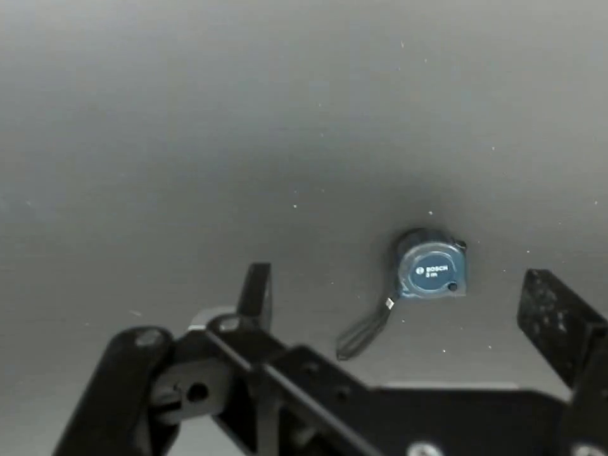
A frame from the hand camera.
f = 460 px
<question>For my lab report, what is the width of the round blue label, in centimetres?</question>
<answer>~3.7 centimeters.</answer>
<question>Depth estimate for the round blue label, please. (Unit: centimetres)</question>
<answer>~40.0 centimeters.</answer>
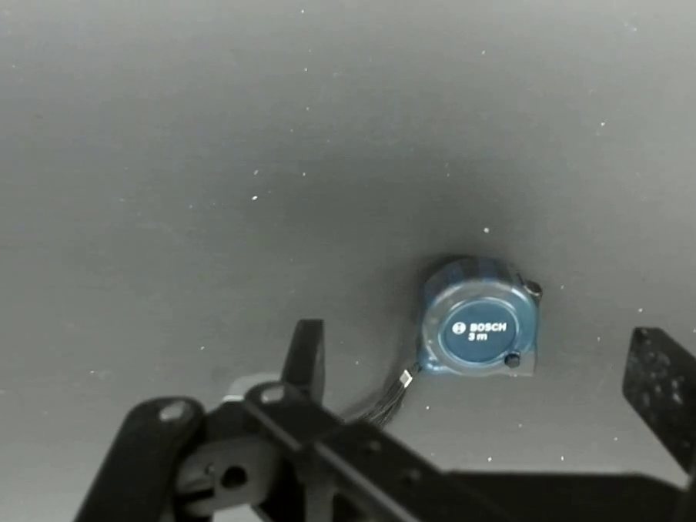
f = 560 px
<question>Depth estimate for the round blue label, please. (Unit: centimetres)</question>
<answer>~28.0 centimeters.</answer>
